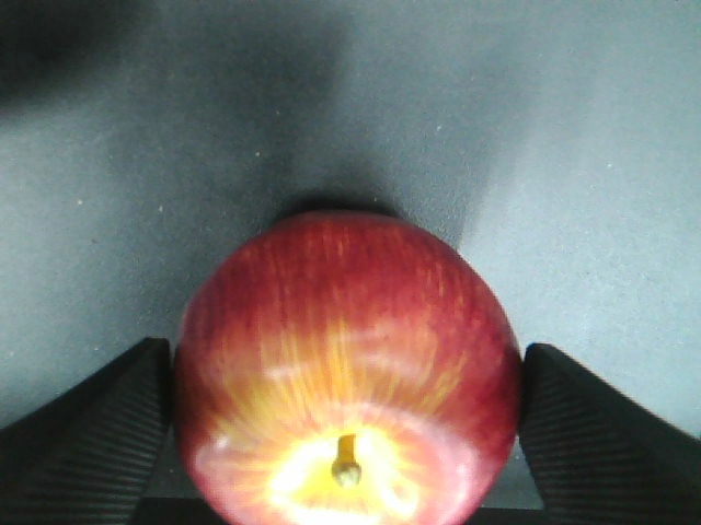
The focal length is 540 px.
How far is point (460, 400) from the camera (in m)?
0.101
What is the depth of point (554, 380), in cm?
10.4
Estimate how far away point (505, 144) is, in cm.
15.4
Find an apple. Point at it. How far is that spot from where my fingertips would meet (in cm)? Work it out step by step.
Where the fingertips would meet: at (355, 380), depth ≈ 12.0 cm
Apple: at (348, 360), depth ≈ 9.7 cm
Ahead = object depth − fingertip depth = 9.7 − 12.0 = -2.3 cm
Right of the fingertips ≈ -0.1 cm
Down from the fingertips ≈ -0.9 cm
Straight-line distance = √(ahead² + right² + down²) = √((-2.3)² + (-0.1)² + (-0.9)²) = 2.5 cm
